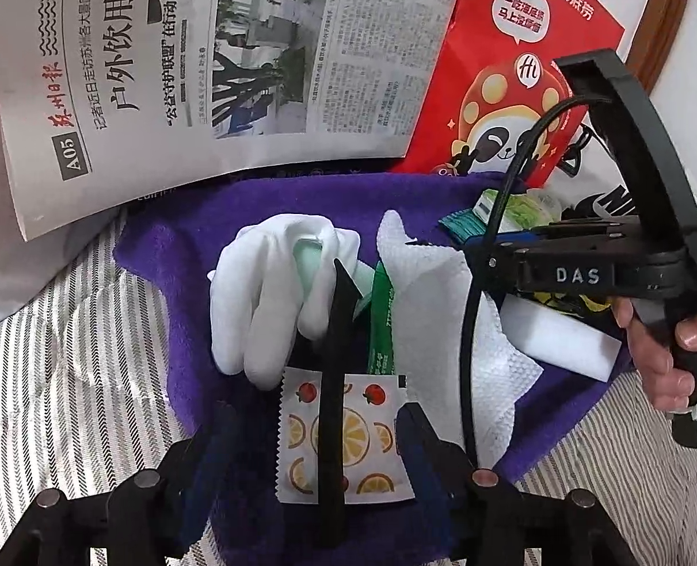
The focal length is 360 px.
(1) Give the 3D distance separating point (463, 302) and point (475, 261).
A) 0.027 m
B) 0.015 m
C) 0.009 m
Solution: A) 0.027 m
(2) What's the 3D distance point (440, 33) to point (181, 34)?
A) 0.168 m
B) 0.452 m
C) 0.275 m
D) 0.102 m
Solution: A) 0.168 m
(3) Judging from the image, how far is point (587, 385) from point (445, 131)?
A) 0.217 m
B) 0.135 m
Solution: A) 0.217 m
(4) distance camera point (181, 34)
A) 0.131 m
B) 0.088 m
C) 0.194 m
Solution: A) 0.131 m
(5) distance camera point (440, 33)
A) 0.197 m
B) 0.052 m
C) 0.101 m
Solution: A) 0.197 m
